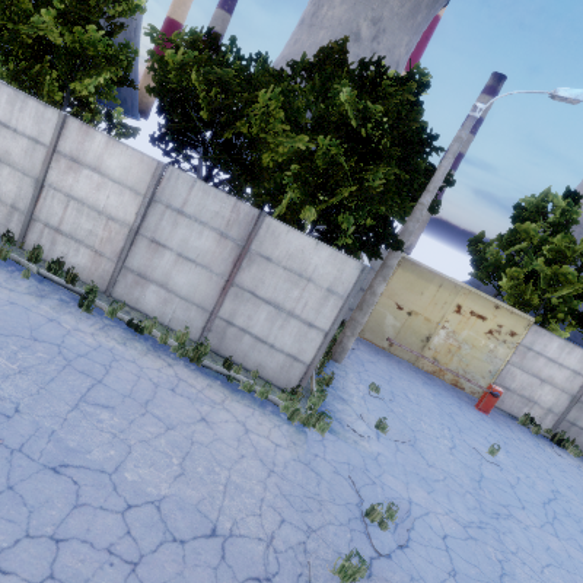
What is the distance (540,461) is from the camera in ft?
54.7

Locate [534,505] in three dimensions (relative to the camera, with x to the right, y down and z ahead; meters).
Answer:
(6.28, 5.58, 13.07)

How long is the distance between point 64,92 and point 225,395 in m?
9.45

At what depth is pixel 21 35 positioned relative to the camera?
45.0 ft

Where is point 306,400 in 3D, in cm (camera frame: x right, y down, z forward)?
(33, 275, 1203)

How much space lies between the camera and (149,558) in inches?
224

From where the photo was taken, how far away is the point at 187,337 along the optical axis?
1135 cm

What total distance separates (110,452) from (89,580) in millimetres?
2075

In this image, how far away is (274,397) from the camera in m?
11.0

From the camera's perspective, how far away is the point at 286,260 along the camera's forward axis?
1116 cm

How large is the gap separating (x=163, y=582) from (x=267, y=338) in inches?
258

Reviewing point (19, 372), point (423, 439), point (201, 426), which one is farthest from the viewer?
point (423, 439)

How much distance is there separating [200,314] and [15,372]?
490 cm

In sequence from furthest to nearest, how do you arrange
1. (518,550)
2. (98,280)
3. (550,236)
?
1. (550,236)
2. (98,280)
3. (518,550)

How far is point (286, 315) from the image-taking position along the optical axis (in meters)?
11.4

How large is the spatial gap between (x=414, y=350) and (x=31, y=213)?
1531 centimetres

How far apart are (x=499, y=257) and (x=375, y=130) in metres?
23.1

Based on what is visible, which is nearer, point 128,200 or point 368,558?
point 368,558

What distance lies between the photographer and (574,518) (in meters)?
13.6

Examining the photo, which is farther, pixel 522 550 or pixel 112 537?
pixel 522 550

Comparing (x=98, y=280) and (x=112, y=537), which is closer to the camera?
(x=112, y=537)

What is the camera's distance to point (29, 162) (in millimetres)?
11232

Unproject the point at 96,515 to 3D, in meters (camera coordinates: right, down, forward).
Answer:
(-2.51, 2.86, 5.84)
